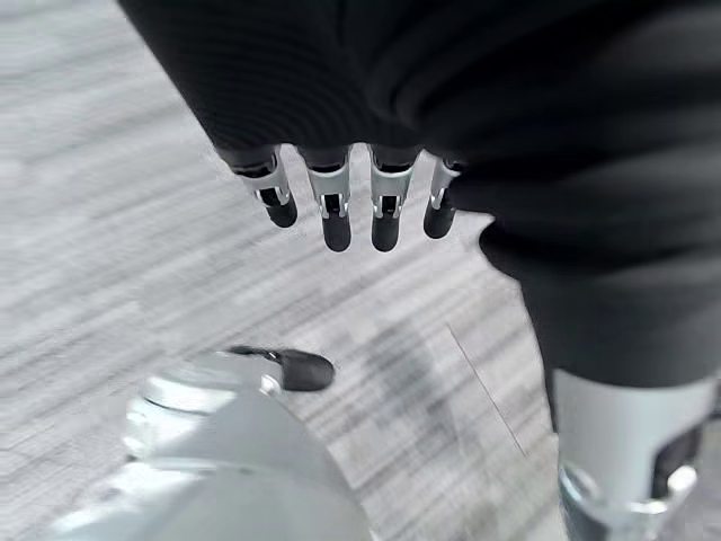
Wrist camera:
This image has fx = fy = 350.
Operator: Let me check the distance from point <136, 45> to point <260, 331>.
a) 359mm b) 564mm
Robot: b
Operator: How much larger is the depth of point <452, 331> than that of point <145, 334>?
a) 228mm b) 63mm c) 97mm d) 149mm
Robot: d
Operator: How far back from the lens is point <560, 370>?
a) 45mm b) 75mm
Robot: b
